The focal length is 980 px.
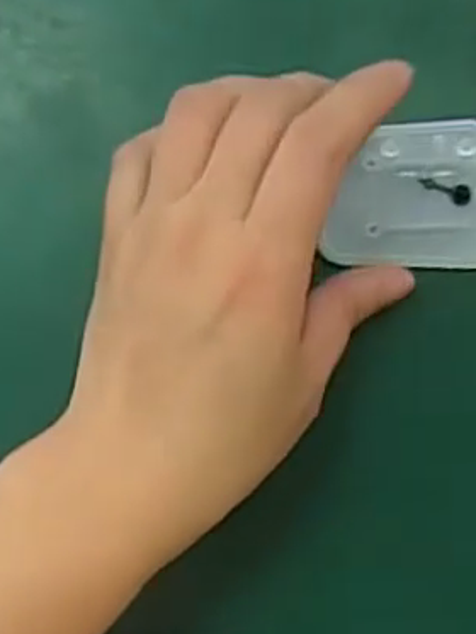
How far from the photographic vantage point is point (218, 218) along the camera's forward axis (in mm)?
263

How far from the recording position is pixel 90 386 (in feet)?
0.906

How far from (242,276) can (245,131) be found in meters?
0.041

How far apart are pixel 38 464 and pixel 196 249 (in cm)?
7.2

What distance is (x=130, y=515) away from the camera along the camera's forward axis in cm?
25.9

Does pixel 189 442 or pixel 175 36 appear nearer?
pixel 189 442

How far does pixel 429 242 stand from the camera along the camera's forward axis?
0.318 m

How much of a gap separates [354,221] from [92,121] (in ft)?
0.288

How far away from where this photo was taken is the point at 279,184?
0.846ft

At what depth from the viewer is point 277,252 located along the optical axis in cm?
25.7

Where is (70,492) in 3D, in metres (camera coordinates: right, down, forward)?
(-0.045, 0.047, 0.262)

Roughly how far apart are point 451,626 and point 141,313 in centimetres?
14.9

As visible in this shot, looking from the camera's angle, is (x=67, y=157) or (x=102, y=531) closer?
(x=102, y=531)

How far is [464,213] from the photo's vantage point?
0.319 meters

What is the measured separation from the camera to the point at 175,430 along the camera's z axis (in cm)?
25.7

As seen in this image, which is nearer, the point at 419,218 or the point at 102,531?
the point at 102,531

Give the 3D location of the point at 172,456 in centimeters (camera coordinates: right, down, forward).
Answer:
(-1.7, 3.7, 25.9)

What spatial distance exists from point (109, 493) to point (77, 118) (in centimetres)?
12.7

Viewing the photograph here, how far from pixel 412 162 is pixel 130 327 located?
0.111 m

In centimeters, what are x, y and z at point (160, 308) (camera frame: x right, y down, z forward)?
(-2.0, -0.2, 26.4)

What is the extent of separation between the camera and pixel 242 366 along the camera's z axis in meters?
0.259
